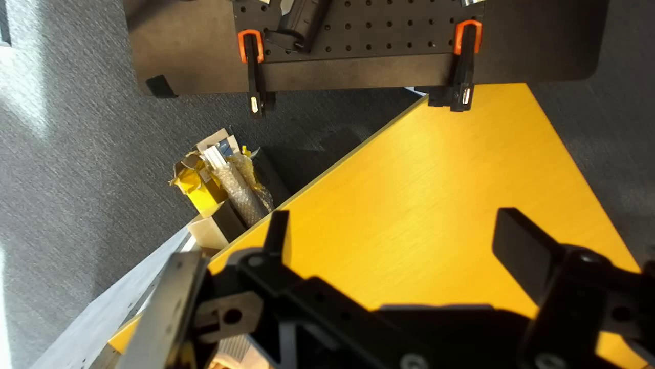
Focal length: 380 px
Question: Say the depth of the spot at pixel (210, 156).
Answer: 110.0cm

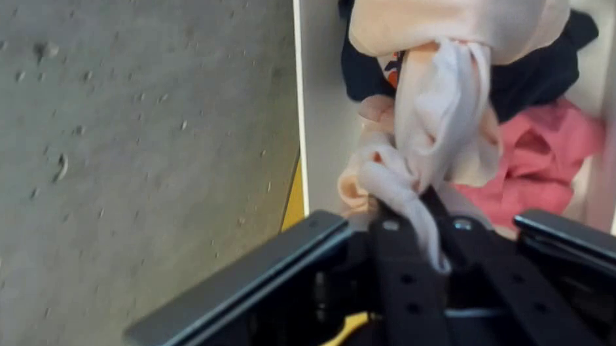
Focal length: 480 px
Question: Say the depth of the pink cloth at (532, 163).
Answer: 49.3cm

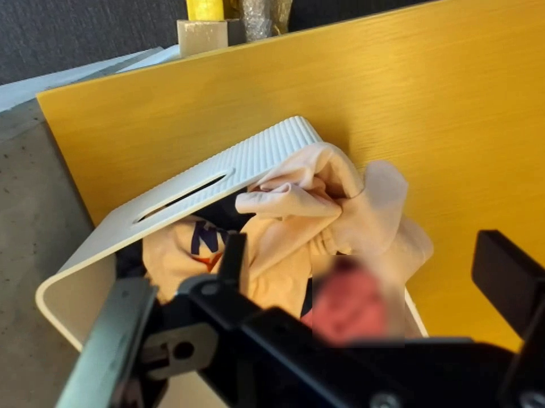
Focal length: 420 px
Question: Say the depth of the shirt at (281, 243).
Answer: 36.6cm

